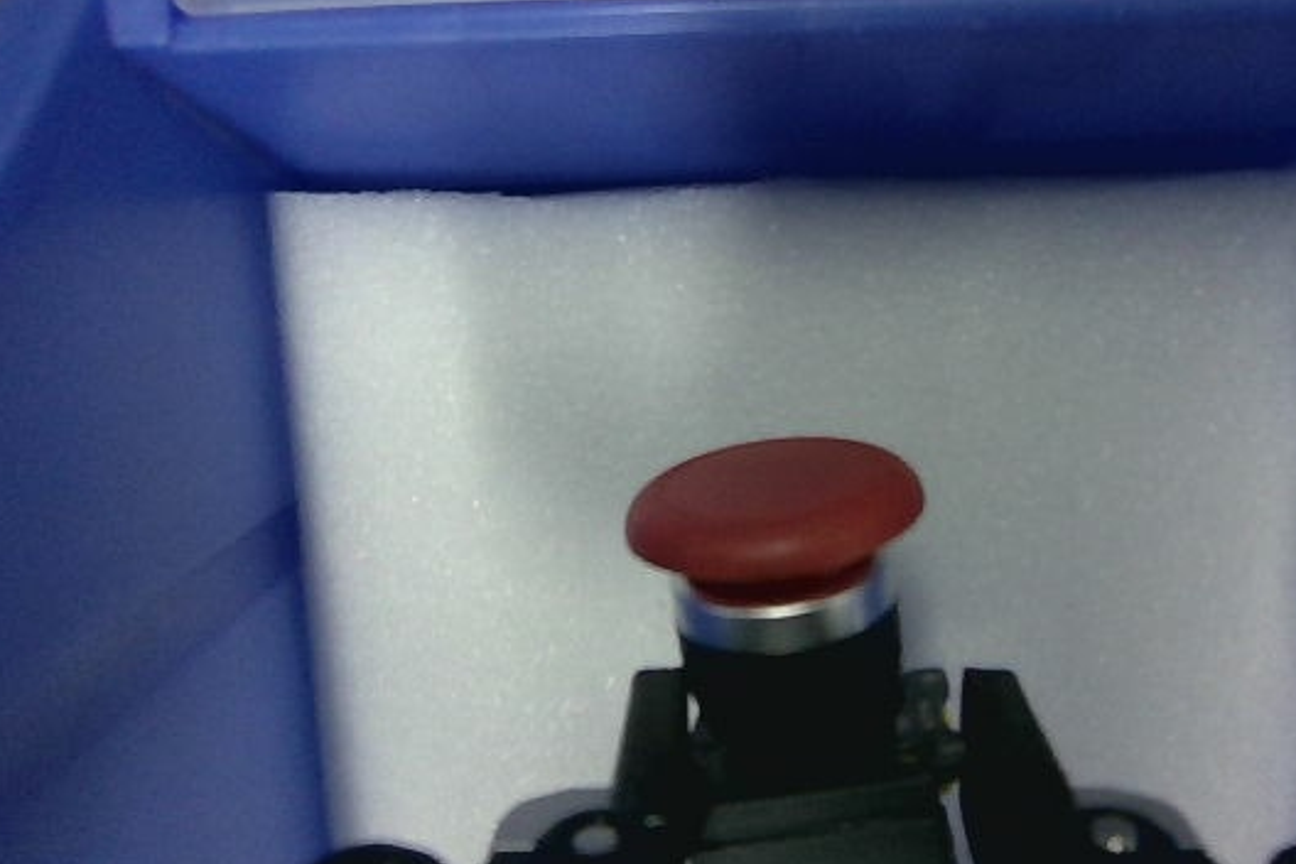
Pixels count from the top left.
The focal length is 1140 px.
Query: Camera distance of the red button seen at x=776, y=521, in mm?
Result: 148 mm
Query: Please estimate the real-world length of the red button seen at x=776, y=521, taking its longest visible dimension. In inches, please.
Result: 1.6 in
